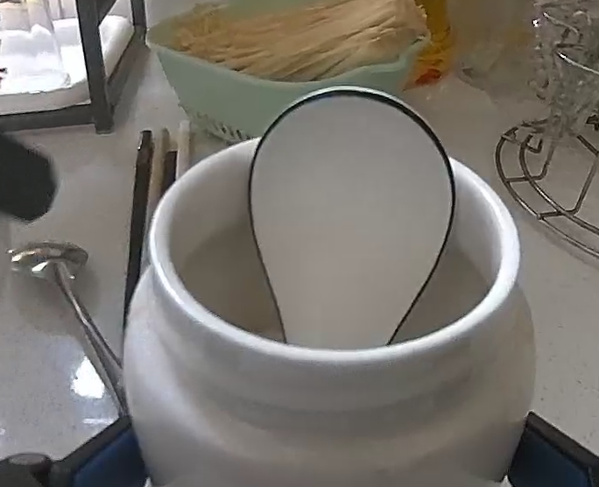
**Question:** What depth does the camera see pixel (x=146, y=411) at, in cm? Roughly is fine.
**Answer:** About 10 cm.

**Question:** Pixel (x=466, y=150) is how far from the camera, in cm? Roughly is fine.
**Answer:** Close to 38 cm.

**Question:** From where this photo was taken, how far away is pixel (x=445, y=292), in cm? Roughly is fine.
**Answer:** About 11 cm from the camera.

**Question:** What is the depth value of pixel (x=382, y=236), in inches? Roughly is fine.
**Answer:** The camera is 4 in from pixel (x=382, y=236).

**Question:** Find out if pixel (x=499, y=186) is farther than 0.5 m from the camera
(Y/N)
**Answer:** N

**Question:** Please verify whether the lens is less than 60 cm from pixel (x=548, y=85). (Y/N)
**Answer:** Y

